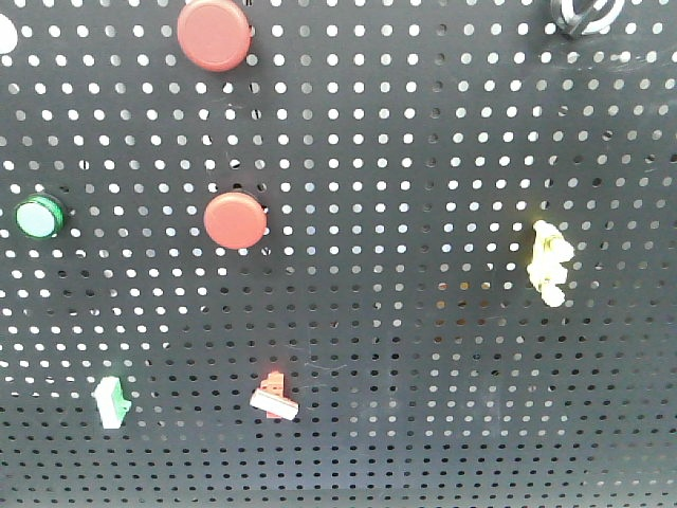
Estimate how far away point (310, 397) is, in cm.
42.3
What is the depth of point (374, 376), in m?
0.414
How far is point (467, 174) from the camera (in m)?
0.340
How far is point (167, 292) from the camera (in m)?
0.374
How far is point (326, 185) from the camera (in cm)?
34.3
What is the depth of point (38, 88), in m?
0.311
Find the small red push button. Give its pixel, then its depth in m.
(234, 220), 0.326 m
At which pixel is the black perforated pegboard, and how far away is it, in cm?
(387, 253), 36.7 cm
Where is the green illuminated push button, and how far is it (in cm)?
(39, 216), 33.3 cm
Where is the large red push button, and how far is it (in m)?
(216, 36), 0.280 m
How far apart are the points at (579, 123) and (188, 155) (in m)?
0.248
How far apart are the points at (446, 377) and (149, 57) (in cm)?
31.0
